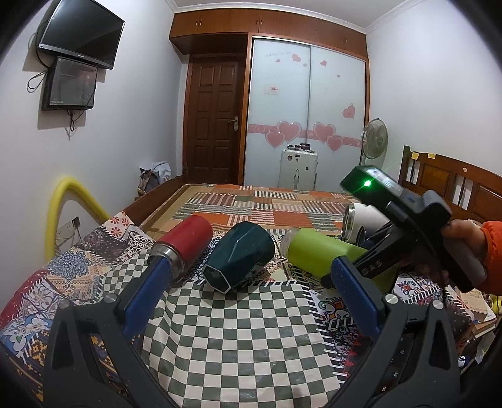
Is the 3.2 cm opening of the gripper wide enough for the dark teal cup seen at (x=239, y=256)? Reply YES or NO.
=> NO
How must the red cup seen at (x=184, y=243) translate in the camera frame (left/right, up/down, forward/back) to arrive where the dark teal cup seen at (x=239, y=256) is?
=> 7.6 cm to the right / 0.7 cm down / 2.6 cm back
